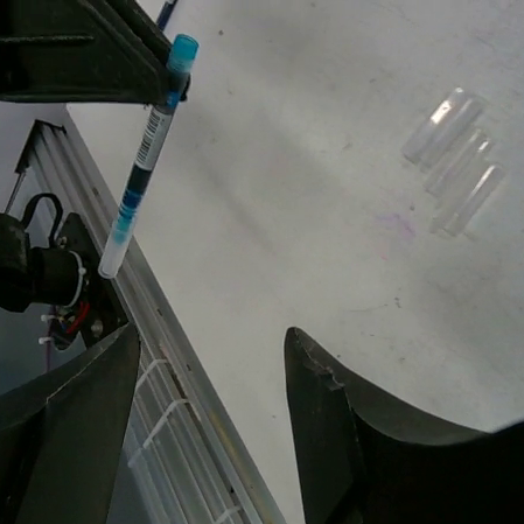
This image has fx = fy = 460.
**Question:** Looking at this frame, how far are the fingertips from the blue pen at (184, 49) in cm? Roughly is fine.
**Answer:** 11

